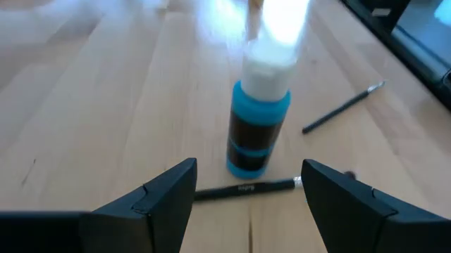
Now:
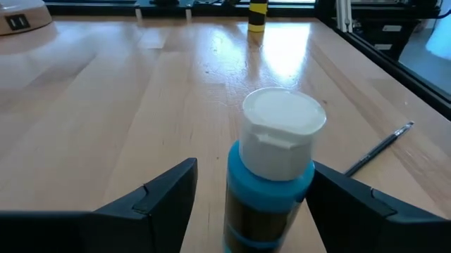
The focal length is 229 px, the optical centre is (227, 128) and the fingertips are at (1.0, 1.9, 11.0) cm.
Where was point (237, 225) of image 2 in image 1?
[237, 139]
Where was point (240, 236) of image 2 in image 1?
[239, 148]
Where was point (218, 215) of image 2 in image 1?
[220, 145]
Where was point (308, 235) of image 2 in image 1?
[287, 157]
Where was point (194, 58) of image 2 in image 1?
[197, 19]
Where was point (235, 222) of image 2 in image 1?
[235, 137]
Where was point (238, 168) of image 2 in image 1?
[237, 96]
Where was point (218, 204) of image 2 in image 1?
[218, 138]
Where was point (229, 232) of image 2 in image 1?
[229, 147]
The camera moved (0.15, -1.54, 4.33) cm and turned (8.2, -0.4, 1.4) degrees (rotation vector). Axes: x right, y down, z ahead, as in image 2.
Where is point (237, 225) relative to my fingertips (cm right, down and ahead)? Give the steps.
In image 1: (237, 139)
Lens distortion: small
Corrected for the turn = (237, 139) rotated by (-8.2, 0.4, -1.4) degrees = (239, 172)
Parallax in y = 172 - 225 = -53 px
Pixels from centre = 172 - 128 = 44 px
Depth = (focal length * move down - pixels from centre * move ahead) / parallax = (229 * (-1.54) - 44 * 4.33) / (-53) = (-352.66 - 190.52) / (-53) = -543.18 / (-53) = 10.2 cm
Right of the camera = (x - centre x) * depth / focal length = (237 - 227) * 10.2 / 229 = 0.4 cm
Down from the camera = (y - centre y) * depth / focal length = (225 - 128) * 10.2 / 229 = 4.3 cm
Offset = (right, down, depth) - fingertips = (0.4, 4.3, 10.2) - (1.0, 1.9, 11.0) = (-0.6, 2.4, -0.8) cm
Would closing now pinch that exact spot? no
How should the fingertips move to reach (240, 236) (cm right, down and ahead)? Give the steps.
In image 1: (239, 148)
Lens distortion: small
Corrected for the turn = (239, 148) rotated by (-8.2, 0.4, -1.4) degrees = (242, 181)
Parallax in y = 181 - 236 = -55 px
Pixels from centre = 181 - 128 = 53 px
Depth = (focal length * move down - pixels from centre * move ahead) / parallax = (229 * (-1.54) - 53 * 4.33) / (-55) = (-352.66 - 229.49) / (-55) = -582.15 / (-55) = 10.6 cm
Right of the camera = (x - centre x) * depth / focal length = (240 - 227) * 10.6 / 229 = 0.6 cm
Down from the camera = (y - centre y) * depth / focal length = (236 - 128) * 10.6 / 229 = 5.0 cm
Offset = (right, down, depth) - fingertips = (0.6, 5.0, 10.6) - (1.0, 1.9, 11.0) = (-0.4, 3.1, -0.4) cm
Would closing now pinch that exact spot? no
